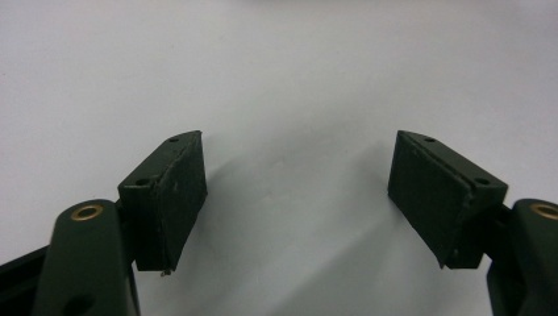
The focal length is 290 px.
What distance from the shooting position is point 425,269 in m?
0.094

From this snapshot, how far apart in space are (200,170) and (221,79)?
0.158 feet

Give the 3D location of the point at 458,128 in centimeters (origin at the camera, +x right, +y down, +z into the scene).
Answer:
(7.7, -1.2, 12.0)

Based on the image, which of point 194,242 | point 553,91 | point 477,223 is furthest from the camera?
point 553,91

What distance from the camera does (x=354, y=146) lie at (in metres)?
0.116

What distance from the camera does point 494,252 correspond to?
2.37 inches

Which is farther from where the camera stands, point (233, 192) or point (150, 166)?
point (233, 192)

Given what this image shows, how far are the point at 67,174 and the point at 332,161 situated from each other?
0.335 ft

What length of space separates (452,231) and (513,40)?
0.479 feet

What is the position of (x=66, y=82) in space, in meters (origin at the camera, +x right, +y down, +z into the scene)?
(-0.098, -0.035, 0.131)

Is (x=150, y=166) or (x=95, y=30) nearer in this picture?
(x=150, y=166)

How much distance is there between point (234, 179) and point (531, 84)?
0.474 ft

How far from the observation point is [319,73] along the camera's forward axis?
0.133 m

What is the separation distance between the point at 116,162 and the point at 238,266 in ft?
0.206

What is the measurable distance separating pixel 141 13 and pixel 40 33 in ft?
0.169

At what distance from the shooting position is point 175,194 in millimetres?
81

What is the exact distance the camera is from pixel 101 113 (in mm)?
122

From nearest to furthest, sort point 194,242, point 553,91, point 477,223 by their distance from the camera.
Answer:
point 477,223, point 194,242, point 553,91

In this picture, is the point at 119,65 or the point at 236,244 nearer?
the point at 236,244

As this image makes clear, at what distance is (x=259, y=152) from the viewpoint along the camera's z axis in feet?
0.373

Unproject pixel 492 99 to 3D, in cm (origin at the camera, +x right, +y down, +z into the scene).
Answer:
(9.8, -2.6, 12.8)

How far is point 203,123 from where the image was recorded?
0.392ft

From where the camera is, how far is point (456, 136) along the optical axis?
0.389 feet
